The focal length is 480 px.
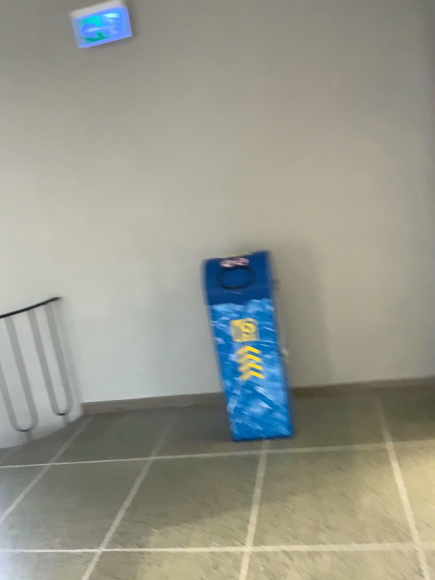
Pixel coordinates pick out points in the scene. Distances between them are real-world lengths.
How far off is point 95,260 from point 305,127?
1670 millimetres

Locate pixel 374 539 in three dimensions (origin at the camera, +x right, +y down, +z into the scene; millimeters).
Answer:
(629, 1015, 1955)

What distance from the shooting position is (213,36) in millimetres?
2893

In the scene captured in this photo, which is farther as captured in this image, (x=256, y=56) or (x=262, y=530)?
(x=256, y=56)

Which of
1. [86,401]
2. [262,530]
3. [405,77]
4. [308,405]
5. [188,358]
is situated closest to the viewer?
[262,530]

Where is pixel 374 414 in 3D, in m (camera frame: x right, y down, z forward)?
(0.94, 0.76, 2.91)

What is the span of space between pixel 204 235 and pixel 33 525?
191cm

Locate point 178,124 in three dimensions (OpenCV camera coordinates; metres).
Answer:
(-0.25, -1.04, 3.06)

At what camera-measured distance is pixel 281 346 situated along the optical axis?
3.29 metres

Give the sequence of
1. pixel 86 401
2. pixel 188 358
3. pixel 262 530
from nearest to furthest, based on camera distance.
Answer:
pixel 262 530, pixel 188 358, pixel 86 401

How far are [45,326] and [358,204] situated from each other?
238 centimetres

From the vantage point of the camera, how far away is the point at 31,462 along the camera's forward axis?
3062 mm

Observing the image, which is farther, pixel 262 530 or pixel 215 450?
pixel 215 450

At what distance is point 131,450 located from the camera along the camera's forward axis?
117 inches

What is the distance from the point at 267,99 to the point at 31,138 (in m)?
1.61

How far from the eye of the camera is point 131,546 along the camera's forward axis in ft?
7.06

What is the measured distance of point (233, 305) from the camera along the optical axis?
2688 millimetres

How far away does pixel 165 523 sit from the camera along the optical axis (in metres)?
2.26

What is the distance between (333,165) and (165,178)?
1.07 metres

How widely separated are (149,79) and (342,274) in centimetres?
173

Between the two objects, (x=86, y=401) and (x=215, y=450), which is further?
(x=86, y=401)

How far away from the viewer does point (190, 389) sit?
3.50 meters

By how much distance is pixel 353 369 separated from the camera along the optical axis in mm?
3221
